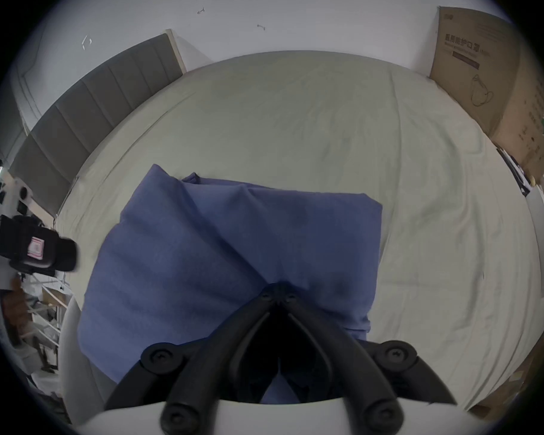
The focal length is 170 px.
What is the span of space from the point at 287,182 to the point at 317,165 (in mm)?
36

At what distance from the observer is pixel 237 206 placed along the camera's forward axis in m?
0.138

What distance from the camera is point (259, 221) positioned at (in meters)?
0.132

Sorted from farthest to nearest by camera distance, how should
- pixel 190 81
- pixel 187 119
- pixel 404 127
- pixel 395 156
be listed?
pixel 190 81 > pixel 187 119 > pixel 404 127 > pixel 395 156

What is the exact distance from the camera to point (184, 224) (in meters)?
0.140

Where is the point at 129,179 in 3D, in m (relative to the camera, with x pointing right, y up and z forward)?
(-0.232, 0.060, 0.209)

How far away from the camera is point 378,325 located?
8.7 cm

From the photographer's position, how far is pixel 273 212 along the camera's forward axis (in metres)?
0.132

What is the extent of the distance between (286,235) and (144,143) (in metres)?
0.341

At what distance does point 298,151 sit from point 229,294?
0.495ft

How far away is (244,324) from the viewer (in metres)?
0.064

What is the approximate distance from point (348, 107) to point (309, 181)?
17.3 cm

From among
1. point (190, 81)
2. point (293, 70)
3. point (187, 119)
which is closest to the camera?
point (187, 119)

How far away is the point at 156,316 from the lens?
0.371 ft

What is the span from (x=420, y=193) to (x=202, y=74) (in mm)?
855

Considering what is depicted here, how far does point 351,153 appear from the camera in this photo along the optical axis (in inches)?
6.32

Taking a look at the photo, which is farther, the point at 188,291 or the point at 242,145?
the point at 242,145

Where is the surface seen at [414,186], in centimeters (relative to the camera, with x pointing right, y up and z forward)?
(14.3, 3.1, 13.0)

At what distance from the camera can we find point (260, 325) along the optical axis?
6.6 cm

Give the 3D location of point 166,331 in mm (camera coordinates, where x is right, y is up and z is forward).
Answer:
(-92, -99, 108)

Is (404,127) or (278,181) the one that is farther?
(404,127)

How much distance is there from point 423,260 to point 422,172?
0.339ft

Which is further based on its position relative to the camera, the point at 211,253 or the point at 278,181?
the point at 278,181
